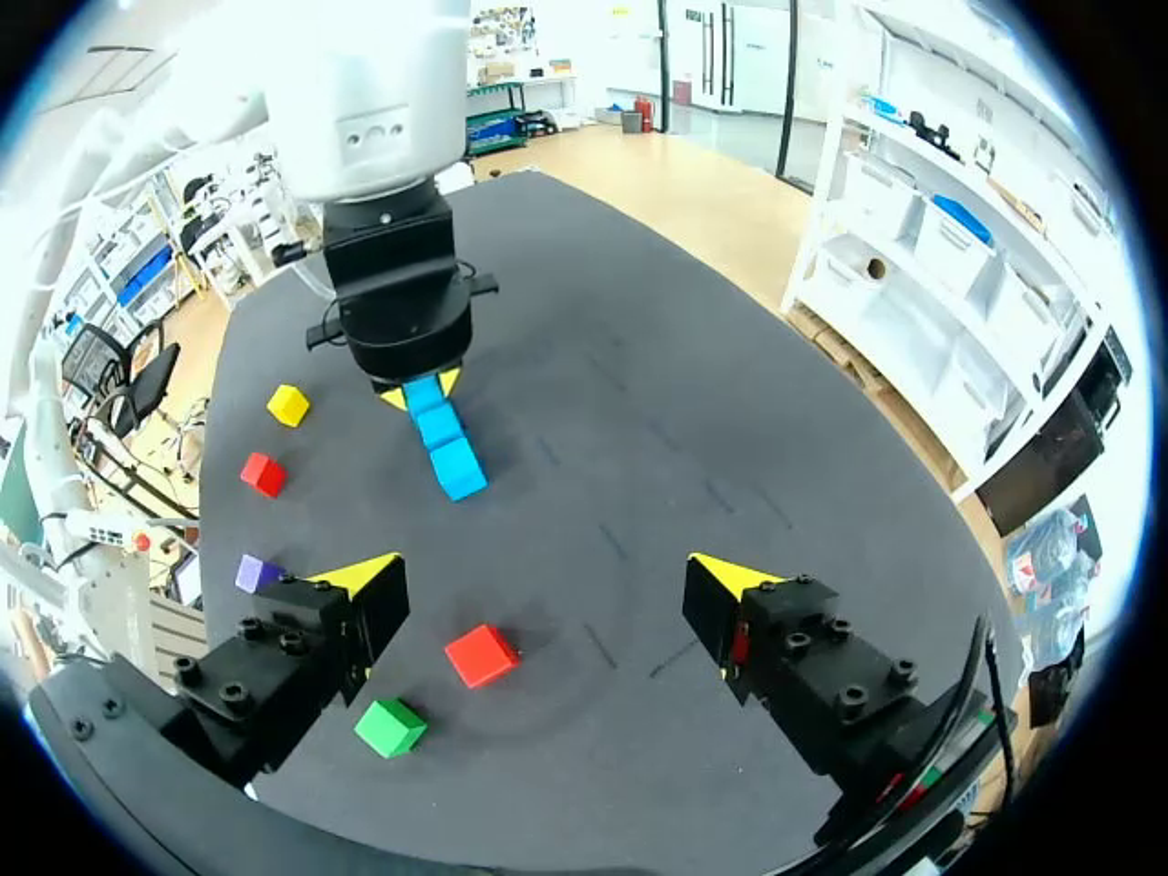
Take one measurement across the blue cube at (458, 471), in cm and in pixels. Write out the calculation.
Real size ≈ 3.8 cm
Endpoints: (445, 446), (469, 493)
Size in the image = sqrt((469 - 445)^2 + (493 - 446)^2) = 53 px
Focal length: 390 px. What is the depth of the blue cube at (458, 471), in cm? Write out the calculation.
Distance from the camera = focal length * real size / size in the image = 390 * 3.8 / 53 = 28.0 cm
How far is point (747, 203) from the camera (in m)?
2.125
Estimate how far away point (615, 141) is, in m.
3.066
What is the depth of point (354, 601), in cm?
7.7
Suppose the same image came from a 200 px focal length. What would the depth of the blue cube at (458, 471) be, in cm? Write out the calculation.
Distance from the camera = focal length * real size / size in the image = 200 * 3.8 / 53 = 14.3 cm
